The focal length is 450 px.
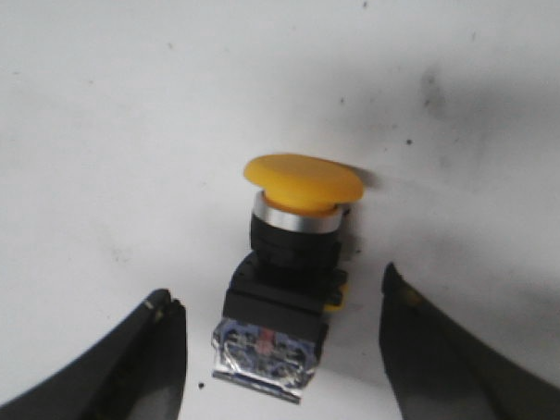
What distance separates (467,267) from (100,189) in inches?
5.53

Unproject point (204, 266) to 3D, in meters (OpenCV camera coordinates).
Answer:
(-0.030, 0.022, 0.180)

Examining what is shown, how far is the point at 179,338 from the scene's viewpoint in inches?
4.36

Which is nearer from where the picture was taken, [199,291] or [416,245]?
[416,245]

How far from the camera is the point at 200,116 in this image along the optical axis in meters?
0.166

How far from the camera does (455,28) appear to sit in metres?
0.141

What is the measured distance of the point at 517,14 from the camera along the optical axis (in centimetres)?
13.7

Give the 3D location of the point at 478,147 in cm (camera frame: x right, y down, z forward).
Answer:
(6.4, -2.0, 14.9)

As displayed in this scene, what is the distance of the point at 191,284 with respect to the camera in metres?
0.183

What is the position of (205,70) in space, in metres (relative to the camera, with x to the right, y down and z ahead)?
(-0.027, -0.050, 0.161)

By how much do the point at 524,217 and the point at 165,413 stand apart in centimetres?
12.3

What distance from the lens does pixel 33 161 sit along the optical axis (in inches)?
7.28

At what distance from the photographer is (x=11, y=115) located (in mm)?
182

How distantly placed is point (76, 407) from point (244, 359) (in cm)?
9.3

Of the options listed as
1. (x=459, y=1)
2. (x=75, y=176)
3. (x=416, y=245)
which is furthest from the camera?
(x=75, y=176)

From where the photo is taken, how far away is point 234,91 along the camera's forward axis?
161 mm

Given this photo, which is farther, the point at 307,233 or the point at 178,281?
the point at 178,281

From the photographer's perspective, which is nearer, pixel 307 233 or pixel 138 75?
pixel 307 233

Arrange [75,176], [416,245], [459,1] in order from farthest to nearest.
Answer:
[75,176], [416,245], [459,1]

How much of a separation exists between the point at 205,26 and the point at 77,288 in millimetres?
120

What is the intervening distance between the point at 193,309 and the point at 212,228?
0.116 feet

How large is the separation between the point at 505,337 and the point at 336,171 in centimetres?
8.3

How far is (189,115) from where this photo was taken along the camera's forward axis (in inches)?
6.56
